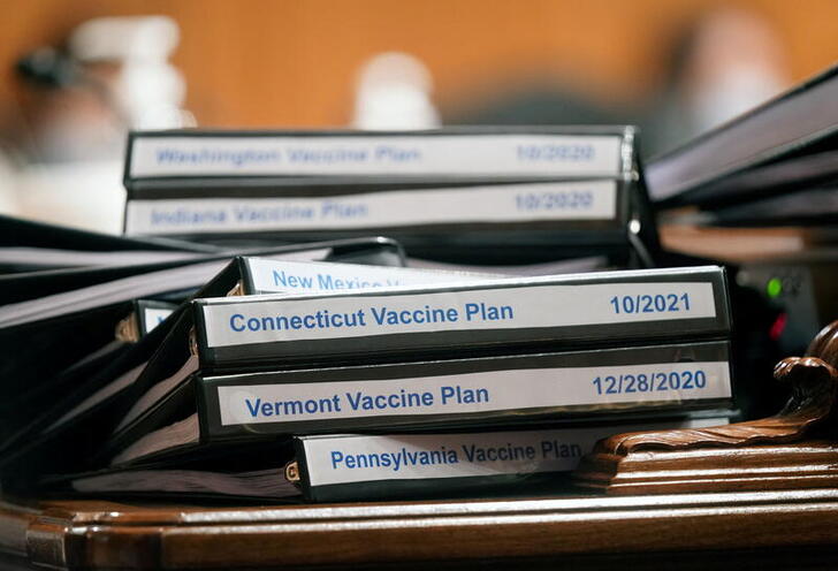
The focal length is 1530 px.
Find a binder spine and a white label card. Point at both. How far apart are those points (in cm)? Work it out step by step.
Binder spine: pixel (466, 318), depth ≈ 78.2 cm
White label card: pixel (473, 393), depth ≈ 78.6 cm
Gap in the image plane ≈ 3.9 cm
Depth gap = 78.6 − 78.2 = 0.4 cm
Straight-line distance = √(gap in the image plane² + depth gap²) = √(3.9² + 0.4²) = 3.9 cm
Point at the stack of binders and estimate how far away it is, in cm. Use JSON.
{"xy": [401, 191], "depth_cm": 102.6}
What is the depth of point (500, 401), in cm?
78.7
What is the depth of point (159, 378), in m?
0.847
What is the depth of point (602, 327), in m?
0.793
